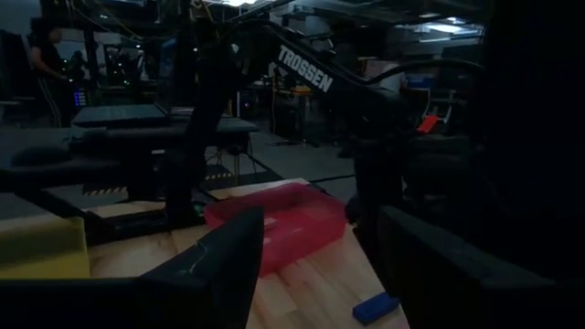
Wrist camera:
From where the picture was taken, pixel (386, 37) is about 547.1 centimeters away.
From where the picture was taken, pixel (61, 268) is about 48.2 centimeters away.
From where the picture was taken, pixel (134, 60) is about 362.2 centimeters away.
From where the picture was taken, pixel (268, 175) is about 329.3 centimeters away.
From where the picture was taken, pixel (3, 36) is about 369.6 centimeters away.
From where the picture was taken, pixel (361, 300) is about 45.5 centimeters away.
